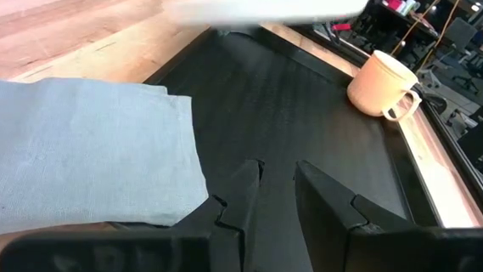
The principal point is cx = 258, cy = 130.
Determine the vector, in cm, from the camera's origin to the peach-orange mug, with components along x right, y down, z forward. Answer: (20.1, -7.2, 44.3)
